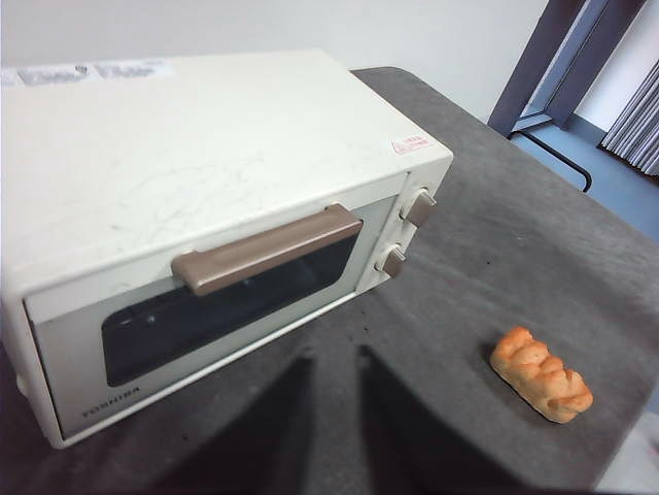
Q: Tell me the distance from the viewpoint to the spot at (592, 343). (Unit: millimetres)
A: 610
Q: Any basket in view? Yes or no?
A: No.
Q: Distance from camera: which is greater, the spot at (75, 50) or the spot at (11, 161)?
A: spot at (75, 50)
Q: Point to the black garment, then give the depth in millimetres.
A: Not visible.
Q: Where in the image do you see the bread, and how far from the camera (in millimetres)?
A: (543, 374), 489 millimeters
